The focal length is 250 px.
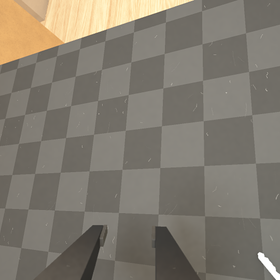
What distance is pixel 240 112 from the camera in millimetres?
274

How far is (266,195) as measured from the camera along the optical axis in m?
0.238

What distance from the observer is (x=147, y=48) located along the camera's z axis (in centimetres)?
36.7

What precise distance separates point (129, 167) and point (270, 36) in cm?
22.7

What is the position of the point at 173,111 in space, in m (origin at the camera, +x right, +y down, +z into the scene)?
(0.042, -0.036, 0.315)

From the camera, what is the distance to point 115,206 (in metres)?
0.316

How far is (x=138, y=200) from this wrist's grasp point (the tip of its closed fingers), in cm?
13.8

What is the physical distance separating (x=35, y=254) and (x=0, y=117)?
0.268m

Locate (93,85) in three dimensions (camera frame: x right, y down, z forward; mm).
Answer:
(-72, -84, 398)

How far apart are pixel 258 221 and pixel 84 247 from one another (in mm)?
173

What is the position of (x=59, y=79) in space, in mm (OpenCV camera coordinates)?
(-138, -103, 442)

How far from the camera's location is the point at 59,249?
0.338 m

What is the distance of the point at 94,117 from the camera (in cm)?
37.7

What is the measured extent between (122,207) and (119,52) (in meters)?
0.231

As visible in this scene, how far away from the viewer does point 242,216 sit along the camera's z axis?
24.3 centimetres

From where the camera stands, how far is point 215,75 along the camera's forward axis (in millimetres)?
301

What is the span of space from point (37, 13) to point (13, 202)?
1.643 meters

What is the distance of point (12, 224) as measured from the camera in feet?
1.290

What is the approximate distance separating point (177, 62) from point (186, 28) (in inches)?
2.04
